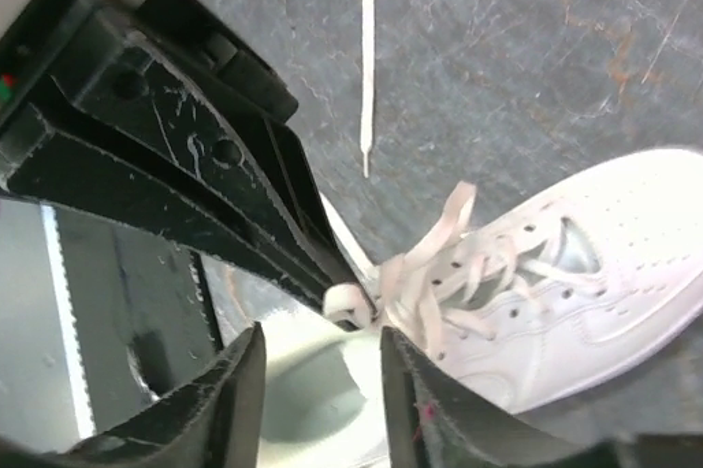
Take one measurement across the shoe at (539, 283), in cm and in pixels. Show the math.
Real span ≈ 9.7 cm
Edge pixels: (525, 202), (560, 398)
Apparent span = √((560 - 525)² + (398 - 202)²) = 199 px
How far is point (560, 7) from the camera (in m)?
0.33
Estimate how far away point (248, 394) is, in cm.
11.1
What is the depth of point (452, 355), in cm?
22.6
